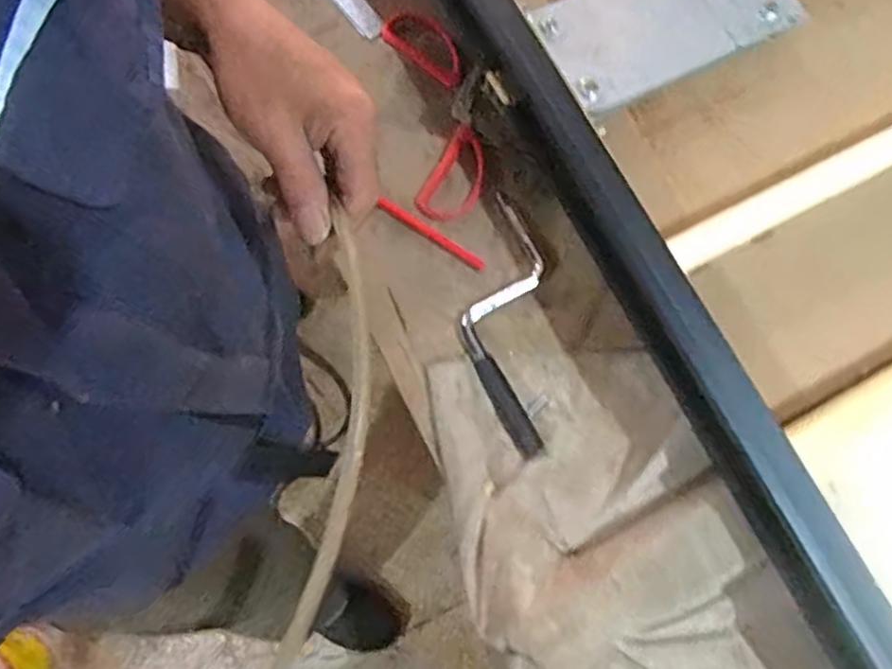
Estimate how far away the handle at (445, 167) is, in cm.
65.2
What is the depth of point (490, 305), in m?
0.602
